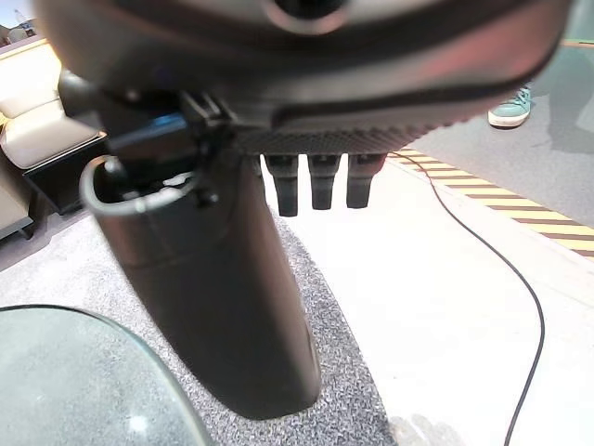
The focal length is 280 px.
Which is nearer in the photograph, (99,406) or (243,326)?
(243,326)

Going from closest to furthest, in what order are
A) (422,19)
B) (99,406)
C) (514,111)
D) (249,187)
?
1. (422,19)
2. (249,187)
3. (99,406)
4. (514,111)

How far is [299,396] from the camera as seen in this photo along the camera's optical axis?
81 millimetres

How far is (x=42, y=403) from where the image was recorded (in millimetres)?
127

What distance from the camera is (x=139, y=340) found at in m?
0.17

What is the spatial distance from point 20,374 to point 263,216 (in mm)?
167

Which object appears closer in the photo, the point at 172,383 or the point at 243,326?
the point at 243,326

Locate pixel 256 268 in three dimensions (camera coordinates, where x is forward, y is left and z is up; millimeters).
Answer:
(64, 9, -8)

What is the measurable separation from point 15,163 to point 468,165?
1638 millimetres

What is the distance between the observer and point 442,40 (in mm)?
44

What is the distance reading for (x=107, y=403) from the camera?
5.03 inches

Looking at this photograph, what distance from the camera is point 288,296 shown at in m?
0.07

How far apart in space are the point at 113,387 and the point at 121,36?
0.15 meters

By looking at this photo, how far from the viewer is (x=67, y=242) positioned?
3.377ft

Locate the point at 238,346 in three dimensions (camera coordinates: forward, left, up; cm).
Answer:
(6.7, 1.4, -2.7)

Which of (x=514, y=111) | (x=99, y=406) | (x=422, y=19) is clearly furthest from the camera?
(x=514, y=111)

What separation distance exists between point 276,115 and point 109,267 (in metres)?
1.01

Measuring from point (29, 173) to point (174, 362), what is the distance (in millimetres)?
1094

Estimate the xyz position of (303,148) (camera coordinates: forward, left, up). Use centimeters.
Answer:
(6.8, -0.2, 2.0)

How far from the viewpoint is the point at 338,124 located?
5.6cm

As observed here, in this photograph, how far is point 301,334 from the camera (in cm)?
7.8

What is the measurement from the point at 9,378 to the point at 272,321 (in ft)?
0.53

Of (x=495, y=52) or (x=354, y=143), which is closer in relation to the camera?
(x=495, y=52)
